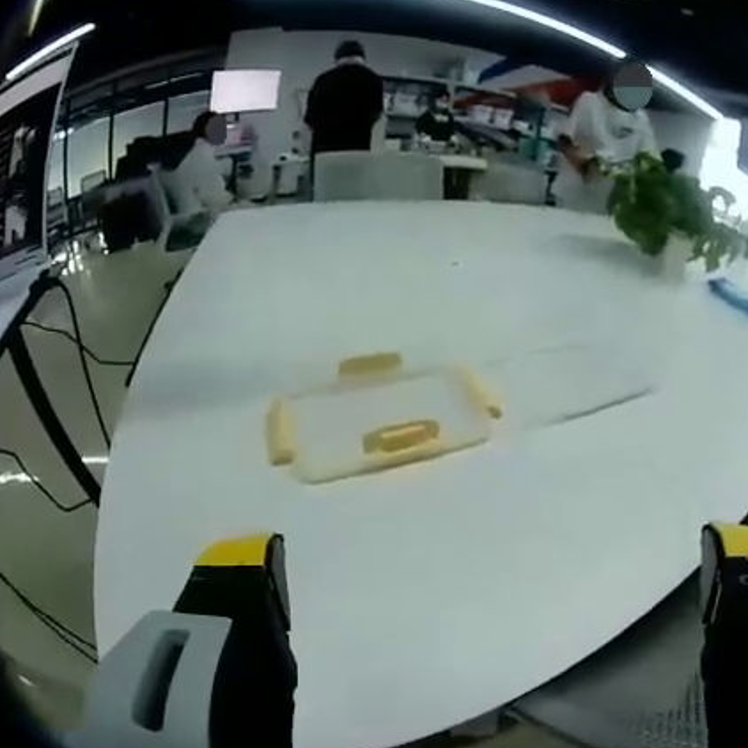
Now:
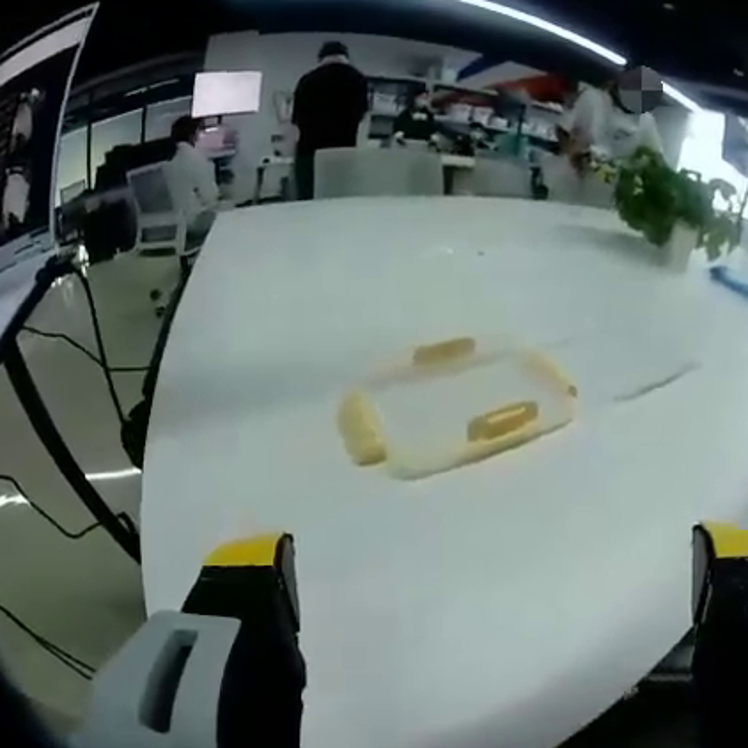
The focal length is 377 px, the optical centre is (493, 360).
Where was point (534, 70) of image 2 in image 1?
[556, 73]
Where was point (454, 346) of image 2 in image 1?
[381, 360]
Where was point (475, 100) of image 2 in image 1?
[497, 102]
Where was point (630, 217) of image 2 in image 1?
[624, 225]
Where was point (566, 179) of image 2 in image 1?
[573, 185]
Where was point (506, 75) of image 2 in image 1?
[527, 78]
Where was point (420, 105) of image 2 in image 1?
[441, 107]
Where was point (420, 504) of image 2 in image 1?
[314, 507]
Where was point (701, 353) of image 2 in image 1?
[669, 373]
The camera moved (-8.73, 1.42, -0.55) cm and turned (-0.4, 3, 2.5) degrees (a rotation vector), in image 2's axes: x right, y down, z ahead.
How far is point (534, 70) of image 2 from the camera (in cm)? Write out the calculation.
In image 1: (556, 73)
Lens distortion: too large to triangulate
Depth ~ 440.6 cm
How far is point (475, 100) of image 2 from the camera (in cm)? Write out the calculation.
In image 1: (497, 102)
Lens distortion: too large to triangulate
Depth ~ 432.2 cm
